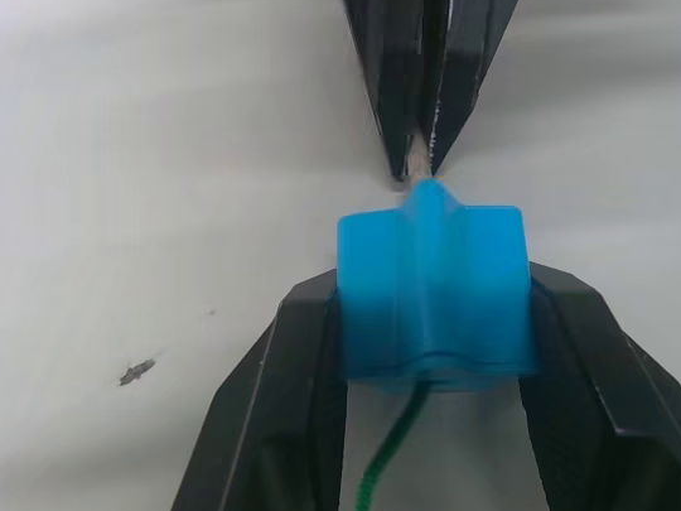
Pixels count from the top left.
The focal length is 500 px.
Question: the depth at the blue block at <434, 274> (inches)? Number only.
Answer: 3.0

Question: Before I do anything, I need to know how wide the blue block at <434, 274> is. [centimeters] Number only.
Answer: 3.0

